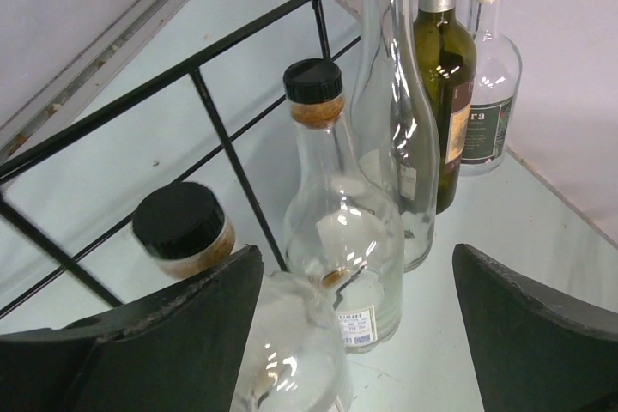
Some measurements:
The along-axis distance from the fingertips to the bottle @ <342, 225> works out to 6.6 cm.
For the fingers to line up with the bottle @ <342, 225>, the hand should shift 0.7 cm left.
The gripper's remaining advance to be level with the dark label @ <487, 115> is 24.0 cm.
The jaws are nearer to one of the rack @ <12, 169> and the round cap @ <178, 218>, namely the round cap.
